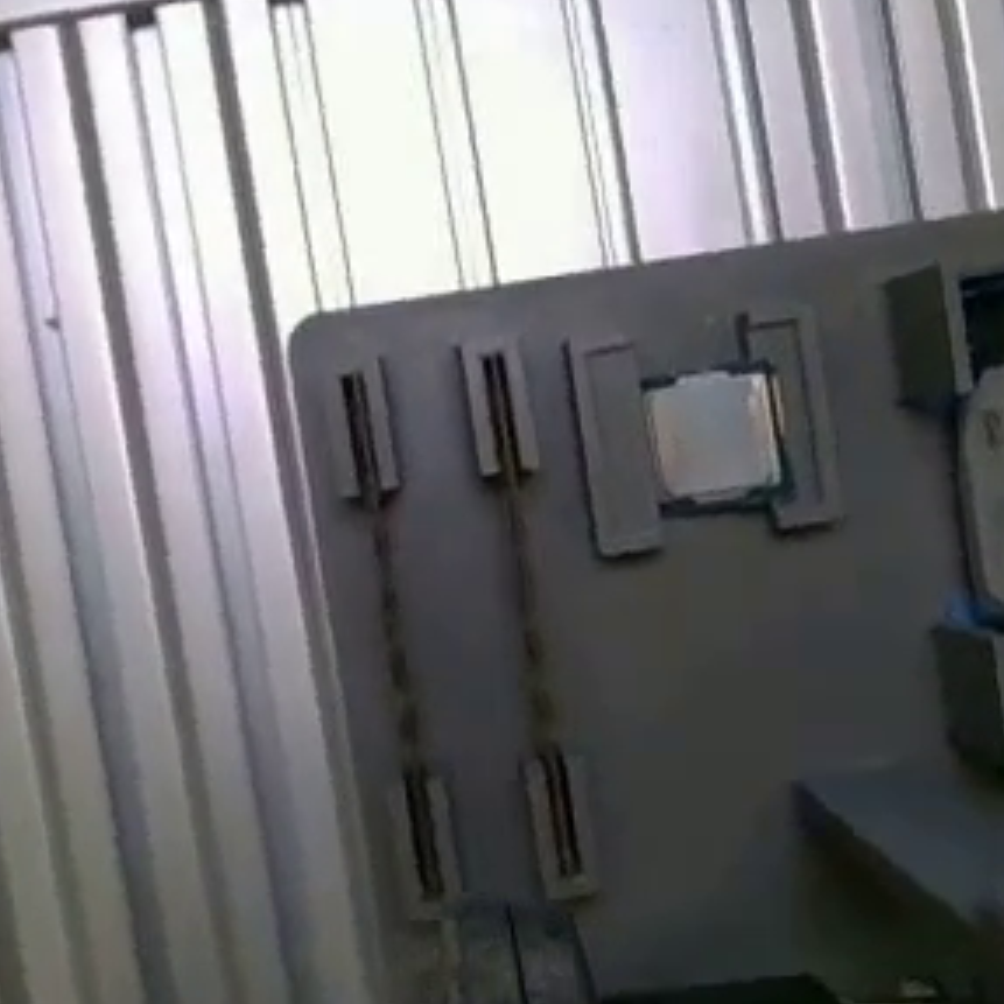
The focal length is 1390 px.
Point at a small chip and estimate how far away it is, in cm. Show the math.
Pixel: (711, 421)
Edge pixels: (709, 372), (719, 504)
Size in pixels = √((719 − 709)² + (504 − 372)²) = 132 px
Actual size ≈ 3.5 cm
Depth = focal length × actual size / size in pixels = 1390 × 3.5 / 132 = 36.9 cm
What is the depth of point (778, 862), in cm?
37.2
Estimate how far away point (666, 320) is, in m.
0.367
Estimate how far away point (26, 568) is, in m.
0.376
